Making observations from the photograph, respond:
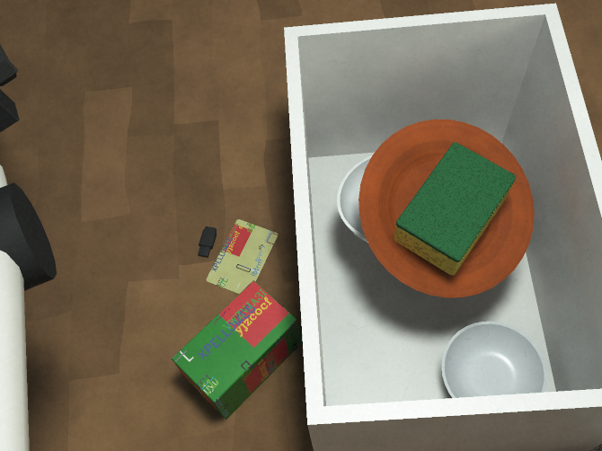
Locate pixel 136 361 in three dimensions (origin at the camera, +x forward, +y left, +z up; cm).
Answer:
(78.6, 18.0, -14.9)

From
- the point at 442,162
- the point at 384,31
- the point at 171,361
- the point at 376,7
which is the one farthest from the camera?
the point at 376,7

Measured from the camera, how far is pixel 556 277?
0.715 metres

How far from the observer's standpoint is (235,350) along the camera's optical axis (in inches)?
27.75

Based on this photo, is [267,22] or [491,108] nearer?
[491,108]

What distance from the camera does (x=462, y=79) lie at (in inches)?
30.30

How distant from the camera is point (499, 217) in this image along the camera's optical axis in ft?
2.272

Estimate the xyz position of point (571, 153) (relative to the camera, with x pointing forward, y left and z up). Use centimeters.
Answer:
(64.9, -24.0, 6.4)

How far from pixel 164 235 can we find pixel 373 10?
0.426 metres

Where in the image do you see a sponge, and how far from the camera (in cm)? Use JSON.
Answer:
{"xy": [453, 207], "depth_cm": 63.5}

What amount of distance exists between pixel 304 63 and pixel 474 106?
211 mm

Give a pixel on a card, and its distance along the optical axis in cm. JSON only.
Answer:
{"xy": [242, 256], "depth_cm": 83.5}

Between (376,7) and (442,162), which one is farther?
(376,7)

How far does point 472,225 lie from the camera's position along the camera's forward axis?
2.057 ft

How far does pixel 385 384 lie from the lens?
75.6cm

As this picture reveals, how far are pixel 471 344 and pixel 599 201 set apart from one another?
0.746 feet

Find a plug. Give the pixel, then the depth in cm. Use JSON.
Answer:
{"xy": [207, 241], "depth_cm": 83.8}

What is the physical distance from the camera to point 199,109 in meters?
0.935

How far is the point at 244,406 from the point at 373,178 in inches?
10.96

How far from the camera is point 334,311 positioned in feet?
2.612
